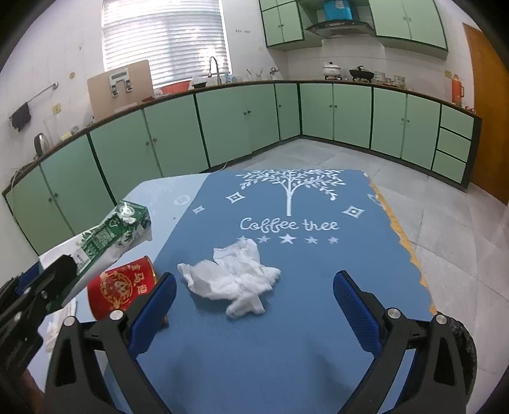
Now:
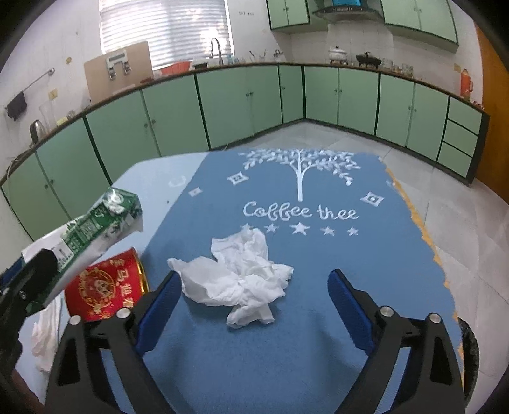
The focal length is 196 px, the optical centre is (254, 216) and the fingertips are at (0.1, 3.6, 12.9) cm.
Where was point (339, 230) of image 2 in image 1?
[322, 239]
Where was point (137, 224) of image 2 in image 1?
[146, 233]
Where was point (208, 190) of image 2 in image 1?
[209, 208]
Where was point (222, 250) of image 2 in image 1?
[222, 258]
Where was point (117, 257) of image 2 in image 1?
[133, 262]
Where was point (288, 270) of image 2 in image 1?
[275, 272]
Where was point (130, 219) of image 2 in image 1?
[140, 229]
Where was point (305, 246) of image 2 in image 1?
[292, 253]
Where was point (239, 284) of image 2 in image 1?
[236, 281]
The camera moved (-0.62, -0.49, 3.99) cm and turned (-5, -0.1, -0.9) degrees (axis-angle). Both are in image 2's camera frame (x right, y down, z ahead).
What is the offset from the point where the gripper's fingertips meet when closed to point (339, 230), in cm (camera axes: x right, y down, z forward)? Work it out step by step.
Match in image 1: (322, 239)
Lens distortion: too large to triangulate
Estimated depth ≈ 18.8 cm
Right of the camera ≈ 8.8 cm
Down from the camera ≈ 1.4 cm
Offset = (right, down, depth) − fingertips = (8.8, 1.4, 18.8) − (0.1, 3.6, 12.9) = (8.7, -2.2, 5.9) cm
Between the fingers? no
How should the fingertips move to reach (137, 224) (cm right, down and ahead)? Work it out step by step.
Match in image 1: (146, 233)
Lens distortion: too large to triangulate
Estimated depth ≈ 14.9 cm
Right of the camera ≈ -10.2 cm
Down from the camera ≈ 0.6 cm
Offset = (right, down, depth) − fingertips = (-10.2, 0.6, 14.9) − (0.1, 3.6, 12.9) = (-10.3, -3.0, 2.0) cm
Between the fingers? no
